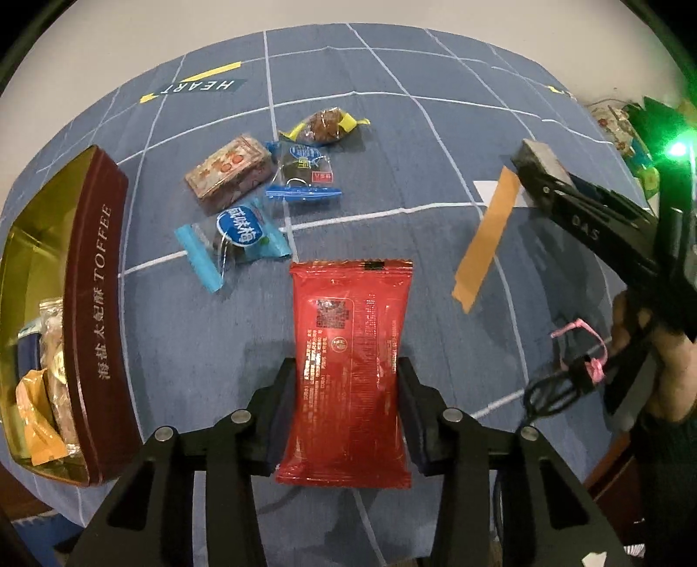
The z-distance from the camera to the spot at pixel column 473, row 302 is 0.14 metres.
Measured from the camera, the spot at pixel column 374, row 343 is 0.12 metres away.
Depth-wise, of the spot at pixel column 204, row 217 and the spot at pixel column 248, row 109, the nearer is the spot at pixel column 204, row 217.
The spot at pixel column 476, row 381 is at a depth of 0.13 metres.
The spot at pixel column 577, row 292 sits 0.15 metres from the camera.
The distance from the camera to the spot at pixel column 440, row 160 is 0.17 metres.
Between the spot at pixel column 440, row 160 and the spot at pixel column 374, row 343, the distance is 0.14 metres.
